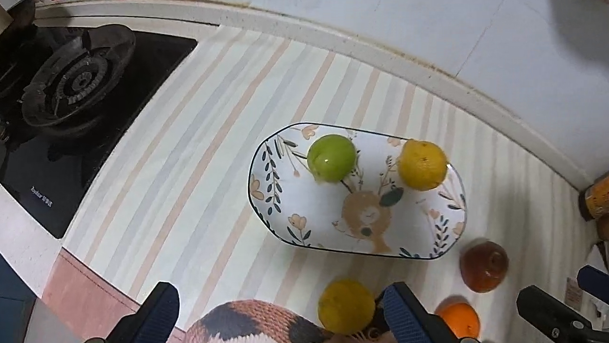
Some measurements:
<question>Is it false that the lemon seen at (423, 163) is bigger than the plate seen at (368, 212) in real life?</question>
<answer>yes</answer>
<question>If a cloth is pulled across the picture starting from the right edge, which gets covered first: the green apple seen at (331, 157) or the lemon?</question>
<answer>the lemon</answer>
<question>If this photo were mirrored top-to-bottom, would the green apple appear on the right or left of the lemon?</question>
<answer>left</answer>
<question>If the plate seen at (368, 212) were used as a stand-in for the size of the lemon, would that overestimate or underestimate the size of the lemon?</question>
<answer>overestimate</answer>
